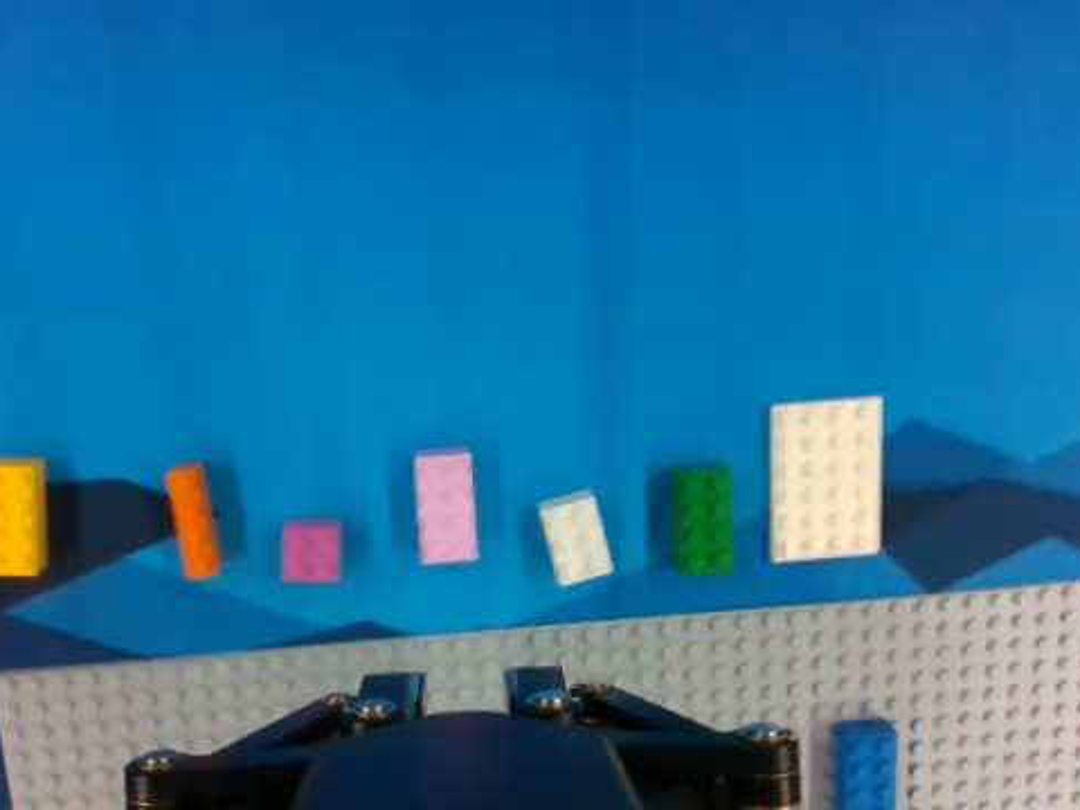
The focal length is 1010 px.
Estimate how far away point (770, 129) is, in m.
0.28
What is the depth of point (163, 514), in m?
0.29
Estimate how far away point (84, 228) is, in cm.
27.3
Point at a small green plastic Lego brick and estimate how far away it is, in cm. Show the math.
Position in the image: (700, 482)
Edge pixels: (700, 466), (706, 571)
Apparent span = sqrt((706 - 700)^2 + (571 - 466)^2) = 105 px
True span ≈ 3.2 cm
Depth = focal length * true span / apparent span = 1010 * 3.2 / 105 = 30.8 cm
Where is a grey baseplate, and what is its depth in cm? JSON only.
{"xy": [1000, 671], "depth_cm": 31.7}
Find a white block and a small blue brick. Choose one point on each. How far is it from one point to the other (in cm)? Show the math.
White block: at (826, 435), depth ≈ 30.1 cm
Small blue brick: at (865, 739), depth ≈ 31.0 cm
Offset across the image ≈ 9.4 cm
Depth offset = 31.0 - 30.1 = 0.9 cm
Straight-line distance = sqrt(offset across the image^2 + depth offset^2) = sqrt(9.4^2 + 0.9^2) = 9.4 cm
